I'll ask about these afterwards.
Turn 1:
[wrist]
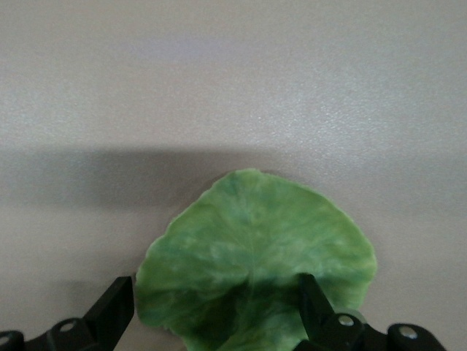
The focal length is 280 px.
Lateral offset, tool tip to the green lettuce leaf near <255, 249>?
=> 20 mm to the right, approximately.
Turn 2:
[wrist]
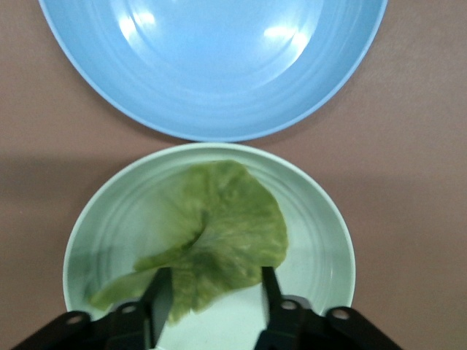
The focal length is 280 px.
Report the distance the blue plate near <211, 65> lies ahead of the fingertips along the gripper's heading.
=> Looks like 35 mm.
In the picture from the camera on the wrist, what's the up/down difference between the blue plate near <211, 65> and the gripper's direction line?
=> It's 129 mm up.
